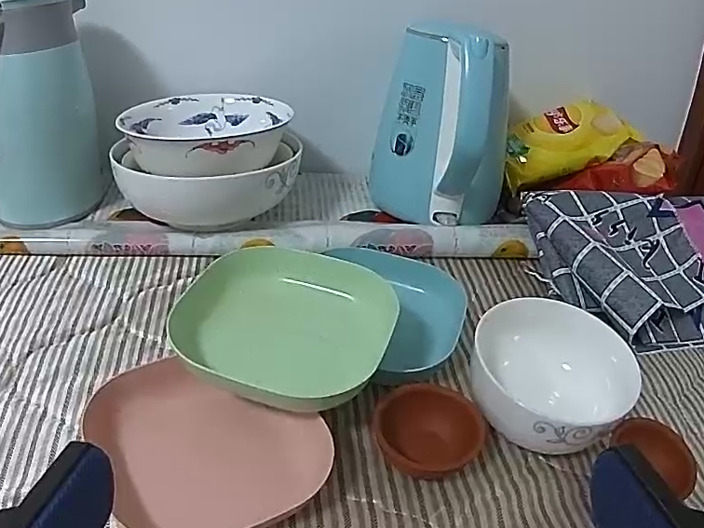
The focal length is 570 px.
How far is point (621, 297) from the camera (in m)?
0.45
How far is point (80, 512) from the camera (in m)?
0.09
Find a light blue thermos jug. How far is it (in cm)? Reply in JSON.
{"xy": [49, 172], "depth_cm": 50.8}
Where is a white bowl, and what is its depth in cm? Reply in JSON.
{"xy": [557, 378], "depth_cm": 40.7}
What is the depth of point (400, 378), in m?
0.39
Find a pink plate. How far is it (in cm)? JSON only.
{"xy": [210, 467], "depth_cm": 33.3}
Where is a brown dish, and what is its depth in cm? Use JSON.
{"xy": [427, 428], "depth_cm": 37.4}
